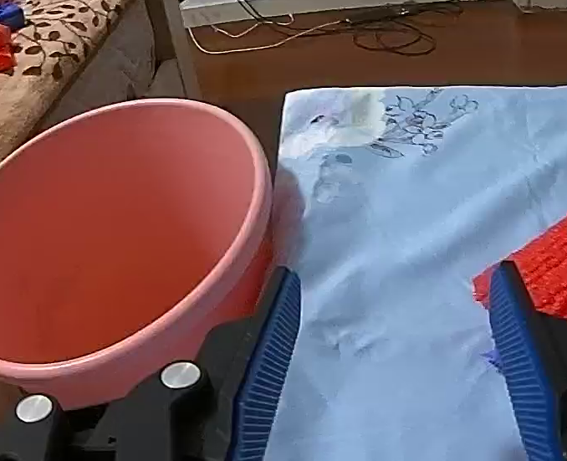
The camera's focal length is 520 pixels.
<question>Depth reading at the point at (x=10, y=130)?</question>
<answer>The camera is 17.7 in from the point at (x=10, y=130).</answer>
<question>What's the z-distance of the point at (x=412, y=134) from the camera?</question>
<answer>Close to 13.1 in.</answer>
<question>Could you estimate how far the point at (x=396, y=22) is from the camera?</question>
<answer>It's about 60.2 in away.</answer>
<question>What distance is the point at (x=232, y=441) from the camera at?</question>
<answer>It's roughly 3.0 in from the lens.</answer>
